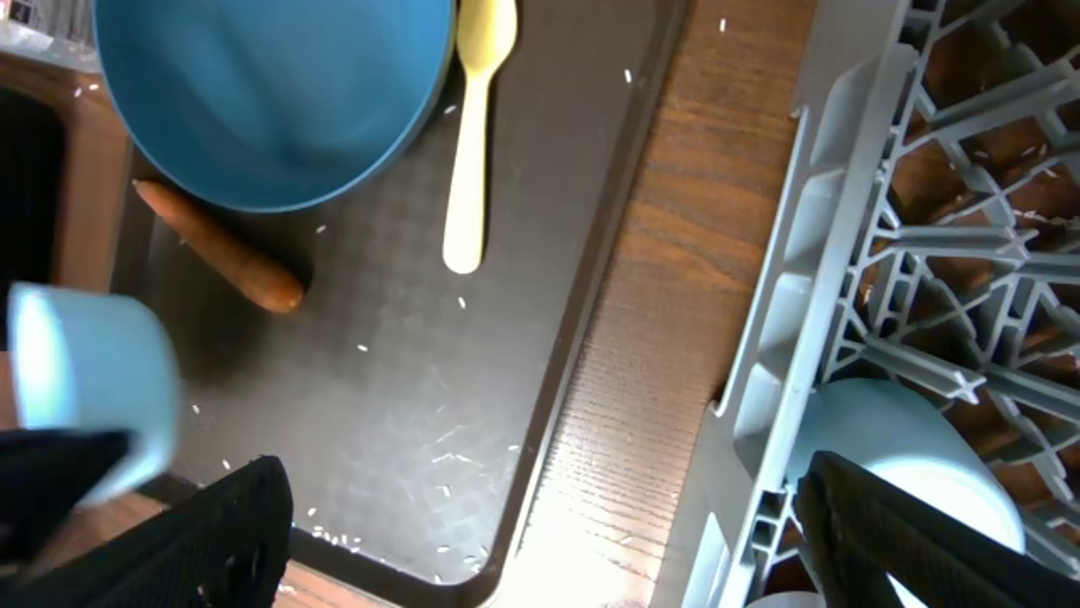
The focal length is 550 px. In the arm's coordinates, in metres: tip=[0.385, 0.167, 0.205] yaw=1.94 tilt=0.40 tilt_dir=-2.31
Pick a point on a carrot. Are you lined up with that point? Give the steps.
Carrot: at (221, 254)
Where the gripper would land: (608, 338)
Gap right in the image ≈ -0.222 m
Gap up in the image ≈ 0.046 m
Image right, in the arm's axes = (cos(yaw), sin(yaw)) = (cos(1.94), sin(1.94)) = (-0.361, 0.933)
Image up, in the arm's axes = (-sin(yaw), cos(yaw)) = (-0.933, -0.361)
Move = gap right × image right + gap up × image up = -0.222 × (-0.361, 0.933) + 0.046 × (-0.933, -0.361) = (0.037, -0.224) m
Goal = tip + move = (0.385, 0.167) + (0.037, -0.224) = (0.422, -0.057) m
Length of the move = √(0.037² + (-0.224)²) = 0.227 m
Lined up (within 0.02 m)? 0.227 ≥ 0.02, so no
